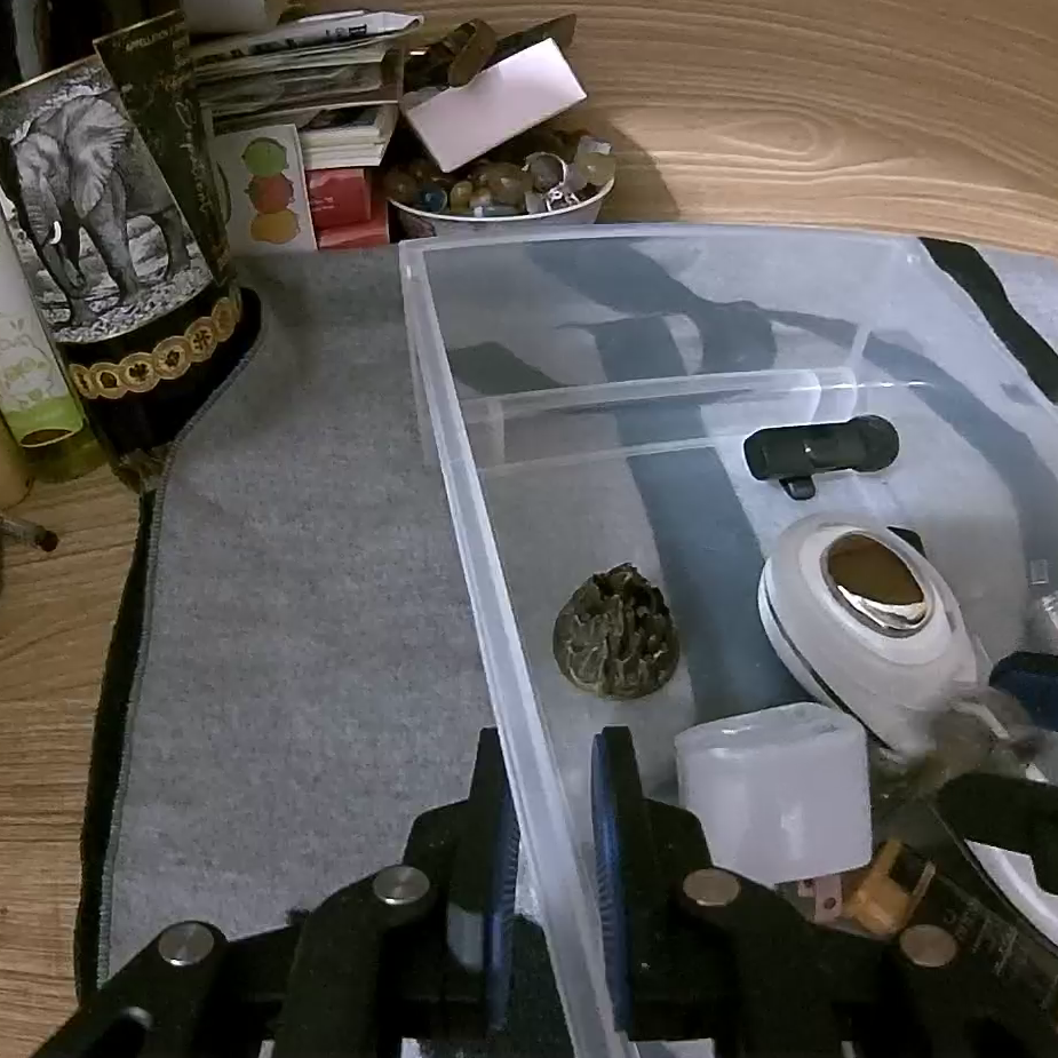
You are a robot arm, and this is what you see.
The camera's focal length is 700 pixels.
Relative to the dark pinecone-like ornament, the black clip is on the right in the image.
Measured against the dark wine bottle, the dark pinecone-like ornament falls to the right in the image.
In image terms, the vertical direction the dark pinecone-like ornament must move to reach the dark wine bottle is up.
